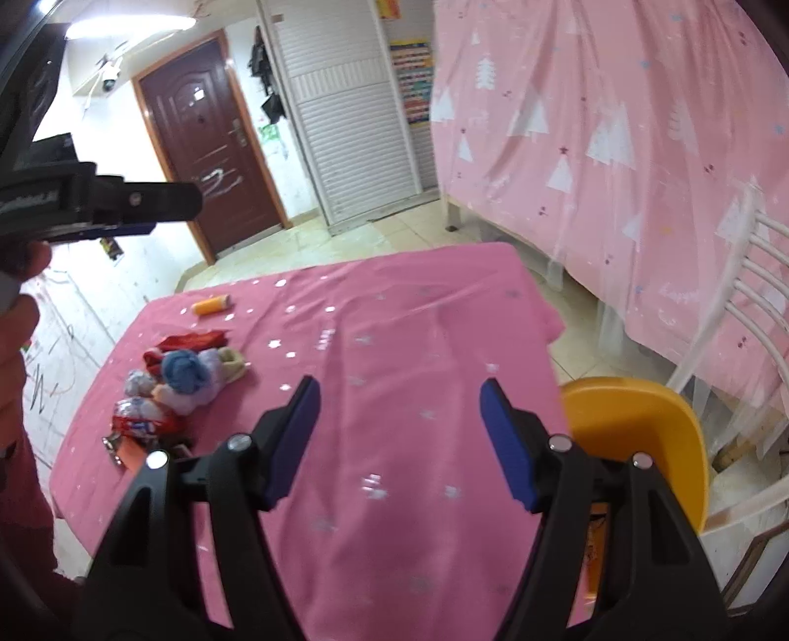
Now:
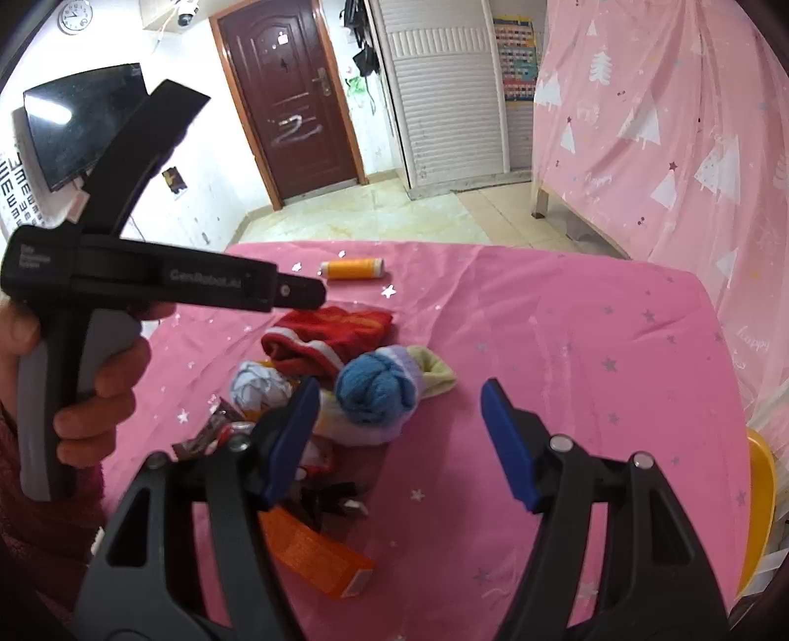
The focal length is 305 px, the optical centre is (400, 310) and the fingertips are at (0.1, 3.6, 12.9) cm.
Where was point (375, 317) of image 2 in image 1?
[212, 334]
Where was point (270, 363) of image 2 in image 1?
[146, 369]
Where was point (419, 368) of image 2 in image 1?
[221, 360]
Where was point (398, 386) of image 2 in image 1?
[190, 365]
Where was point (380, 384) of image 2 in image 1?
[177, 363]
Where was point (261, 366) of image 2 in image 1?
[140, 371]
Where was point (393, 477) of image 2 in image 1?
[208, 433]
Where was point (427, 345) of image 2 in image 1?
[240, 348]
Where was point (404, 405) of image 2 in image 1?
[198, 378]
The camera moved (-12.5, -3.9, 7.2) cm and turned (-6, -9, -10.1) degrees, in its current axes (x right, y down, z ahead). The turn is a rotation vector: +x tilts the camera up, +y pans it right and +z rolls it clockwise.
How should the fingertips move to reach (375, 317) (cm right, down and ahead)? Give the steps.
Match in image 1: (212, 334)
Lens distortion: too large to triangulate
Depth ~ 21.2 cm
Right of the camera = (x - centre x) * depth / focal length = (375 - 400) * 21.2 / 305 = -1.7 cm
Down from the camera = (y - centre y) * depth / focal length = (317 - 310) * 21.2 / 305 = 0.5 cm
Offset = (right, down, depth) - fingertips = (-1.7, 0.5, 21.2) - (0.1, 3.6, 12.9) = (-1.8, -3.1, 8.3) cm
Would the fingertips close on that exact spot? no
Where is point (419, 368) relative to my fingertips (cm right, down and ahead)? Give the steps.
Match in image 1: (221, 360)
Lens distortion: too large to triangulate
Depth ~ 16.9 cm
Right of the camera = (x - centre x) * depth / focal length = (419 - 400) * 16.9 / 305 = 1.1 cm
Down from the camera = (y - centre y) * depth / focal length = (368 - 310) * 16.9 / 305 = 3.2 cm
Offset = (right, down, depth) - fingertips = (1.1, 3.2, 16.9) - (0.1, 3.6, 12.9) = (1.0, -0.4, 4.0) cm
Would the fingertips close on that exact spot? no
